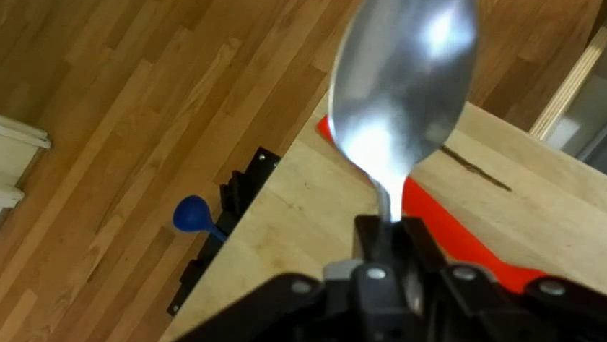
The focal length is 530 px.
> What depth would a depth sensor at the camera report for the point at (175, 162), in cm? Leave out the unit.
154
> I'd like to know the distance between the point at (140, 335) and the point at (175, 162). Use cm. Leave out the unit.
50
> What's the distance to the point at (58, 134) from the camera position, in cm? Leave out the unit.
172
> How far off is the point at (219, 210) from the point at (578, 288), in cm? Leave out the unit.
136
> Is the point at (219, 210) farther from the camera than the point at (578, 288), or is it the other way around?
point at (219, 210)
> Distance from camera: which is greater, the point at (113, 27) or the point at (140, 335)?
point at (113, 27)
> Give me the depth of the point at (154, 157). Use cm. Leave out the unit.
157
